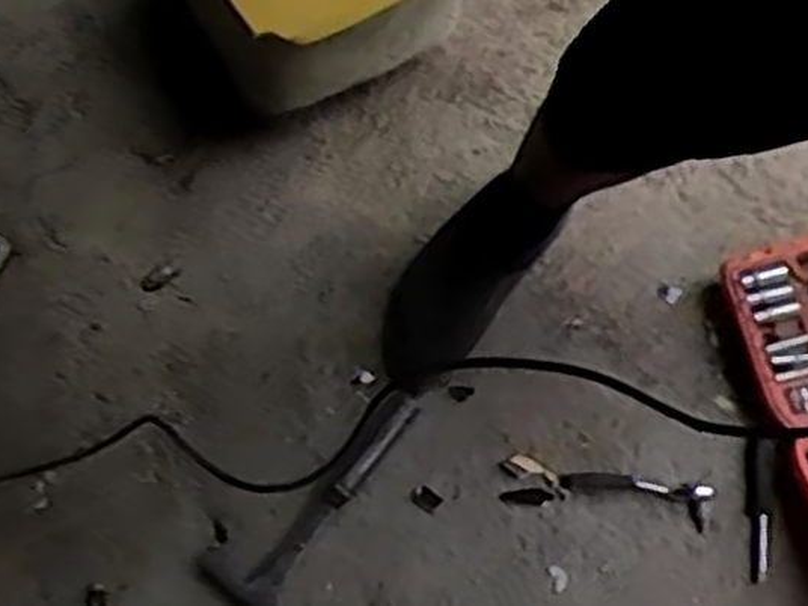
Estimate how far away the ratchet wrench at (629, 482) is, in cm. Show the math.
Edges: (560, 475), (708, 521)
Real size across the view ≈ 16.1 cm
Size in the image = √((708 - 560)² + (521 - 475)²) = 155 px
Focal length ≈ 1090 px
Distance from the camera = focal length × real size / size in the image = 1090 × 16.1 / 155 = 113.2 cm
